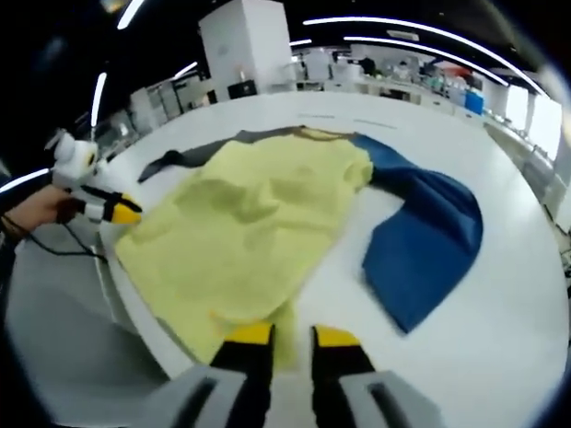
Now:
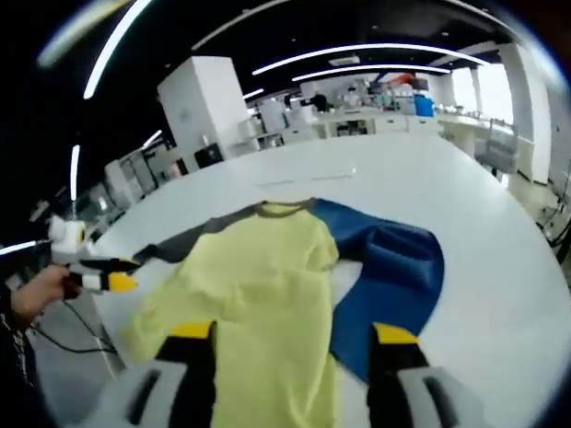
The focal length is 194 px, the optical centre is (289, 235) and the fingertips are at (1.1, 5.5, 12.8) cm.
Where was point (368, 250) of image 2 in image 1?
[417, 185]
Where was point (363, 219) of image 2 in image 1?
[406, 162]
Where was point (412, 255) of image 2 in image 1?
[456, 207]
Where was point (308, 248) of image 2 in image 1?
[346, 168]
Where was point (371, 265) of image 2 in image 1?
[416, 201]
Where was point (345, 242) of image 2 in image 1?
[384, 171]
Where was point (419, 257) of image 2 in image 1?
[462, 211]
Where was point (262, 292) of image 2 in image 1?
[289, 197]
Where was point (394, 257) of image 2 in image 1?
[442, 201]
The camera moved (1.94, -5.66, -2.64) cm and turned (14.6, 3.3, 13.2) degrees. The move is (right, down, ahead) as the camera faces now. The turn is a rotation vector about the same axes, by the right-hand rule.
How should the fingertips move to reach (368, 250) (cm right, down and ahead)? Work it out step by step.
In image 1: (417, 185)
Lens distortion: too large to triangulate
Depth by eye ≈ 21.9 cm
Right of the camera ≈ 9.5 cm
Down from the camera ≈ 1.8 cm
Offset = (right, down, depth) - fingertips = (9.5, 1.8, 21.9) - (1.1, 5.5, 12.8) = (8.4, -3.7, 9.1) cm
Would closing now pinch that exact spot? no
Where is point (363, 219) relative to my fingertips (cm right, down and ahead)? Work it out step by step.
In image 1: (406, 162)
Lens distortion: too large to triangulate
Depth by eye ≈ 30.3 cm
Right of the camera ≈ 12.2 cm
Down from the camera ≈ -2.7 cm
Offset = (right, down, depth) - fingertips = (12.2, -2.7, 30.3) - (1.1, 5.5, 12.8) = (11.1, -8.2, 17.5) cm
Would closing now pinch that exact spot? no
